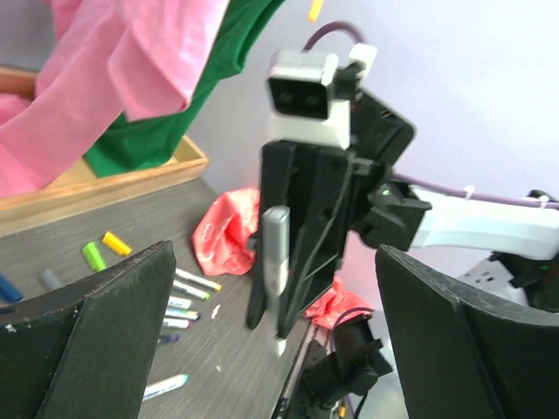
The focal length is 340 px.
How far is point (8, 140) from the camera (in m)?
0.395
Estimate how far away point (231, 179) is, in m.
0.815
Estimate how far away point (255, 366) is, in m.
0.499
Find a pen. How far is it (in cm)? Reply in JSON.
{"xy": [276, 216], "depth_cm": 17.8}
